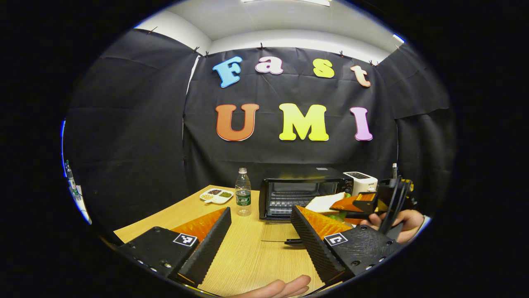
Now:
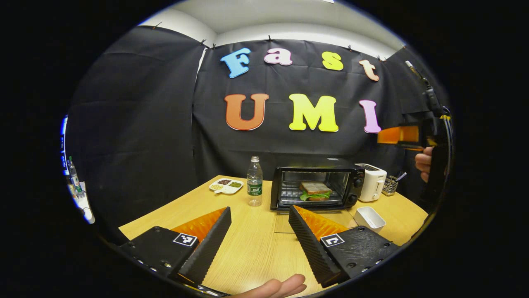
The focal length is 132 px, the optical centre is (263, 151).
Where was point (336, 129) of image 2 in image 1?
[326, 138]
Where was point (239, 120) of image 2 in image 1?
[229, 130]
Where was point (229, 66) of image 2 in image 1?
[220, 75]
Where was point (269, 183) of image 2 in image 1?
[257, 193]
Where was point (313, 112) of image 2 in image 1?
[303, 121]
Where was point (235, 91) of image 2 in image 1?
[226, 101]
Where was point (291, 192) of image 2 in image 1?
[280, 202]
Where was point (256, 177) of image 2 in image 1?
[244, 188]
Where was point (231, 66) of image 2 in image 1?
[223, 75]
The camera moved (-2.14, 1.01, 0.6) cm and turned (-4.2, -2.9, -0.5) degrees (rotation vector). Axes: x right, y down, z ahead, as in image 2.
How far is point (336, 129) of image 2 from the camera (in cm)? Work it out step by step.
Same point in image 1: (326, 138)
Lens distortion: too large to triangulate
Depth by eye ≈ 80.1 cm
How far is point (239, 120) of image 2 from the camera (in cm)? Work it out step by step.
Same point in image 1: (229, 130)
Lens distortion: too large to triangulate
Depth by eye ≈ 86.9 cm
